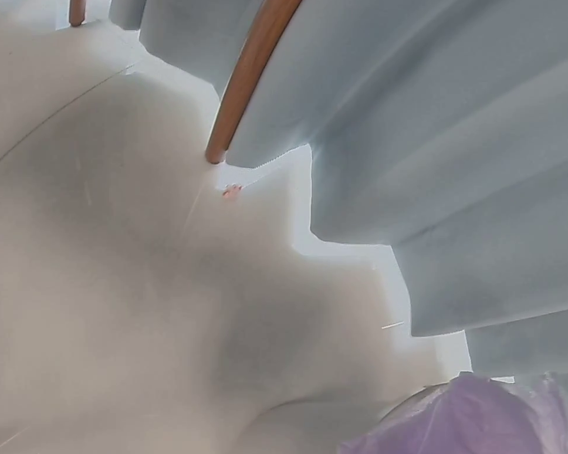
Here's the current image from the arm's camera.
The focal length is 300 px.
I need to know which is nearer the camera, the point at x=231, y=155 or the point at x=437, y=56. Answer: The point at x=437, y=56.
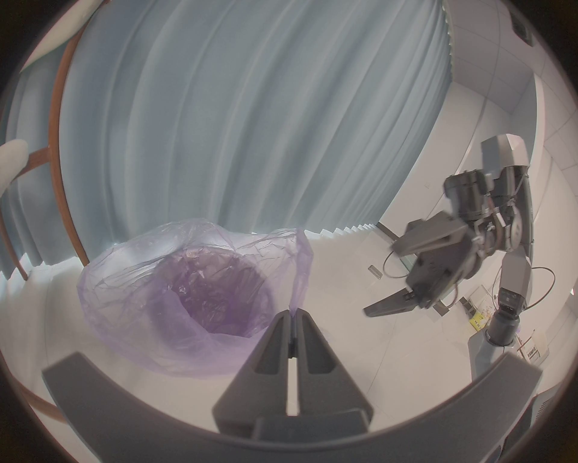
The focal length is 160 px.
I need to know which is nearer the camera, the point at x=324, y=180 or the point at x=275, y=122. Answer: The point at x=275, y=122.
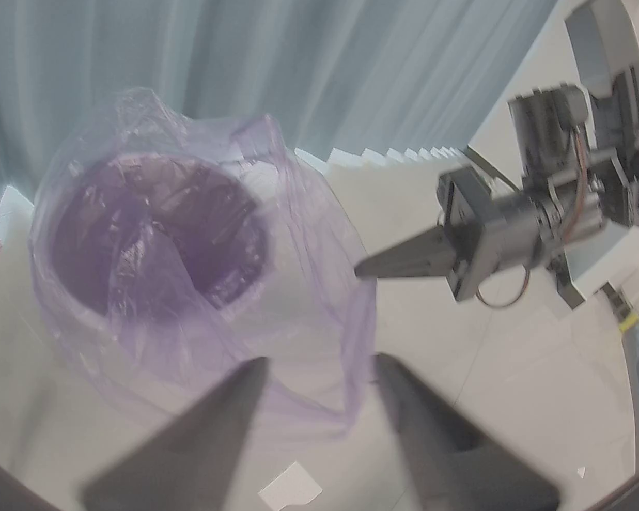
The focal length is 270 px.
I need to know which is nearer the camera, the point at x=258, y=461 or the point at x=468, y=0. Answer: The point at x=258, y=461.
